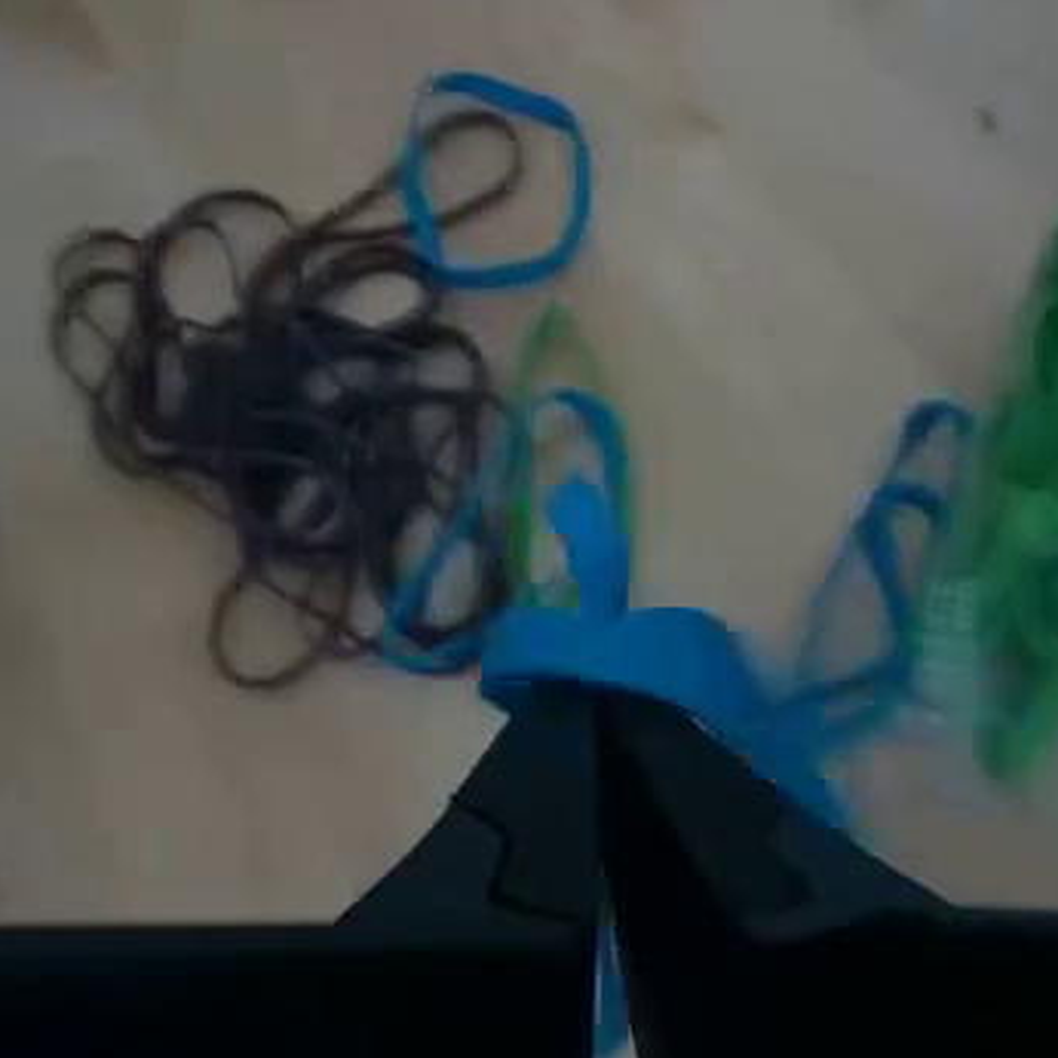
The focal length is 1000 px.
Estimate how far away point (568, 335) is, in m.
0.251
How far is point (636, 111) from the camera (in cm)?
26.7
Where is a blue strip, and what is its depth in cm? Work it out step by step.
Location: (464, 84)
Opposite edges: (400, 179), (590, 179)
Size in the image = 590 - 400 = 190 px
Actual size ≈ 5.1 cm
Depth = focal length · actual size / size in the image = 1000 · 5.1 / 190 = 26.8 cm
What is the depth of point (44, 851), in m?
0.238
